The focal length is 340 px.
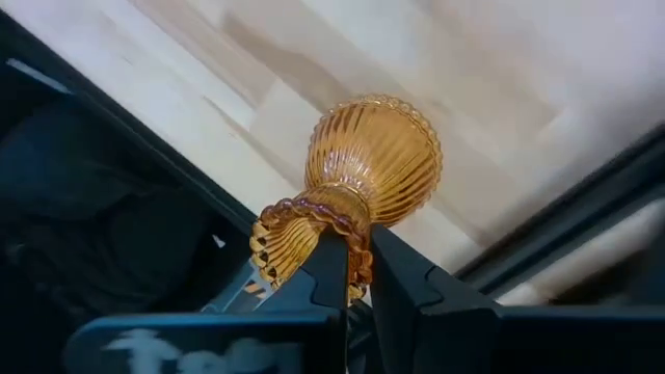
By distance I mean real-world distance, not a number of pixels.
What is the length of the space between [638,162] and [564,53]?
0.06m

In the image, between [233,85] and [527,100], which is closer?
[527,100]

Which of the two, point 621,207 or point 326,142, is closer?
point 326,142

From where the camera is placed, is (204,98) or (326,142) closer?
(326,142)

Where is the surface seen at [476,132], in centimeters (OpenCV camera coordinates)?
(8.1, -3.0, 19.0)

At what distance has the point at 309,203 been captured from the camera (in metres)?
0.10

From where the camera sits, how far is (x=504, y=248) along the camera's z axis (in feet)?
0.68

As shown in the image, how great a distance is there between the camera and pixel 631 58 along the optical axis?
0.16 m

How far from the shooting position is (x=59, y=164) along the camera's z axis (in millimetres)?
383

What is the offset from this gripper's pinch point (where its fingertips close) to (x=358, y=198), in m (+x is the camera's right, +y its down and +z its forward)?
(-0.001, -0.014, 0.005)

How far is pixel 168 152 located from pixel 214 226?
369mm

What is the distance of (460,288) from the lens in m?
0.07

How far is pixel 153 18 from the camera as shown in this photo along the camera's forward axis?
217 mm

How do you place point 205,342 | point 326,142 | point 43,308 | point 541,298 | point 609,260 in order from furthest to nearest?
point 43,308, point 541,298, point 609,260, point 326,142, point 205,342

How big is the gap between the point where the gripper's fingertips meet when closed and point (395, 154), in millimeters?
37

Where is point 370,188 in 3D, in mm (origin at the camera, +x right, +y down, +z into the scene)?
(14, 1, 119)

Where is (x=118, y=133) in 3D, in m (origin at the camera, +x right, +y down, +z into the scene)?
(-0.167, -0.042, 0.264)

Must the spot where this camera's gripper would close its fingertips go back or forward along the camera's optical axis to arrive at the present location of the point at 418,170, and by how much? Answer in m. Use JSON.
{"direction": "forward", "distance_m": 0.019}

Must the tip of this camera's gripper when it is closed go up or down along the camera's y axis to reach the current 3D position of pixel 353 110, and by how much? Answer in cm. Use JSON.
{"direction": "up", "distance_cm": 4.8}

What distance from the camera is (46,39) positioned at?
0.814ft

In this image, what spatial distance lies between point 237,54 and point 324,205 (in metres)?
0.15

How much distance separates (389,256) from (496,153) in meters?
0.14

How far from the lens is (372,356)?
24.2cm

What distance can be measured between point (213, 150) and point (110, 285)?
427 mm

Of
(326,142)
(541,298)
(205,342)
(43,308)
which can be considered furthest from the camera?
(43,308)

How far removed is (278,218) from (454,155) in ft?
0.42

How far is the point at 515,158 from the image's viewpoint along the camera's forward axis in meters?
0.19
